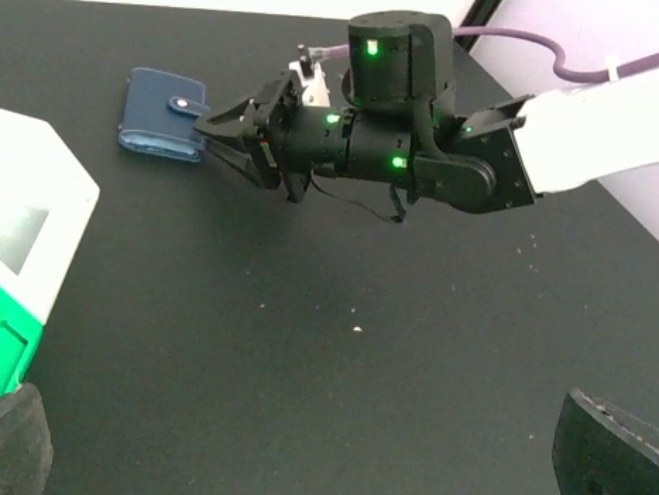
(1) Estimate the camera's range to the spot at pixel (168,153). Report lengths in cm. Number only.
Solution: 48.5
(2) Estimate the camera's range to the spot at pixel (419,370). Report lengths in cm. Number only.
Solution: 44.8
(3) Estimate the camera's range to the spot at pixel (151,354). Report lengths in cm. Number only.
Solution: 36.7
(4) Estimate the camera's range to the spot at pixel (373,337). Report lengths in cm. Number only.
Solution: 45.1
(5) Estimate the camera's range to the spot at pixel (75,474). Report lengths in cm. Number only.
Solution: 30.5
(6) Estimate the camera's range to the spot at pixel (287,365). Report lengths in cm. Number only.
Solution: 40.3
